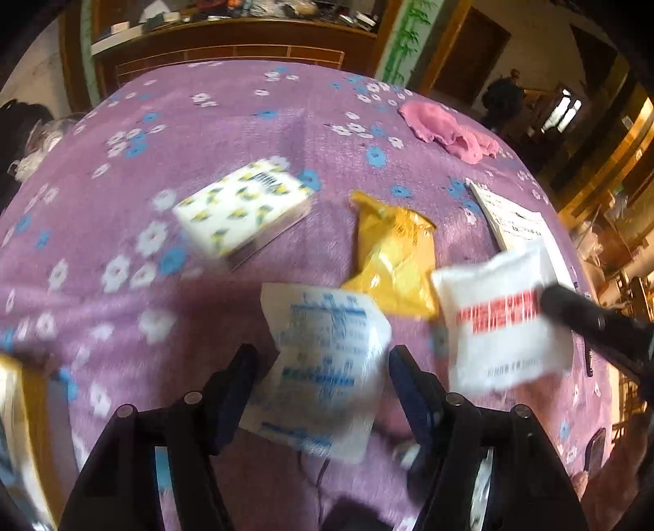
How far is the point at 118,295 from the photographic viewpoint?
99 millimetres

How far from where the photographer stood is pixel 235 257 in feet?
0.43

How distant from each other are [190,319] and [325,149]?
184mm

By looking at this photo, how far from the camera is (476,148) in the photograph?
304 mm

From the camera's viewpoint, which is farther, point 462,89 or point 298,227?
point 462,89

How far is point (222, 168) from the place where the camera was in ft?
0.58

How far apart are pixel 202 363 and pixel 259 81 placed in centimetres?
37.2

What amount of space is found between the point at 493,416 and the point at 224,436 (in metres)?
0.09

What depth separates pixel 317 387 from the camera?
10.3 centimetres

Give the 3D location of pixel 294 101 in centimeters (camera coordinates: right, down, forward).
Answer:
(-3.5, -22.7, 25.4)

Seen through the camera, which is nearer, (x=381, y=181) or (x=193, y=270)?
(x=193, y=270)

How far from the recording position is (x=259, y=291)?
0.14m

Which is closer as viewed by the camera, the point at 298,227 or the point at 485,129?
the point at 298,227

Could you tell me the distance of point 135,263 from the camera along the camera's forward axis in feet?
0.42

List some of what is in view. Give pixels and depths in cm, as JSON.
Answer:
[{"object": "yellow cracker pack", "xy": [392, 261], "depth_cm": 13.5}, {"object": "flower-patterned tissue pack", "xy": [241, 208], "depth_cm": 13.3}, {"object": "purple flowered cloth", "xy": [229, 122], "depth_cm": 21.1}]

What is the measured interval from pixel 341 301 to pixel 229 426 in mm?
71

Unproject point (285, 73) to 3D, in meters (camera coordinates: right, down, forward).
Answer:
(-0.059, -0.333, 0.295)

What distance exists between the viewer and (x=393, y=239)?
0.14 metres
